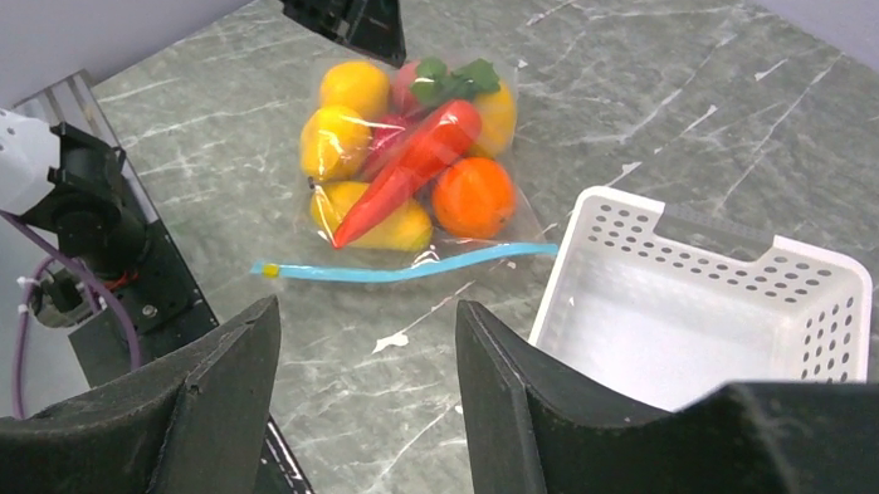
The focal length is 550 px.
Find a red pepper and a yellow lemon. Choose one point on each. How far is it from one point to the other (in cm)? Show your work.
Red pepper: pixel (436, 145), depth ≈ 47.6 cm
Yellow lemon: pixel (355, 84), depth ≈ 54.3 cm
Offset across the image ≈ 10.4 cm
Depth offset = 54.3 - 47.6 = 6.7 cm
Total distance = √(offset across the image² + depth offset²) = √(10.4² + 6.7²) = 12.4 cm
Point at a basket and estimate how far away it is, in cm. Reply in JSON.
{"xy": [692, 304], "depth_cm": 47.3}
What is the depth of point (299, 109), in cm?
63.3
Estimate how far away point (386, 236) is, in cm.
49.5
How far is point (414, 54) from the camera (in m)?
0.656
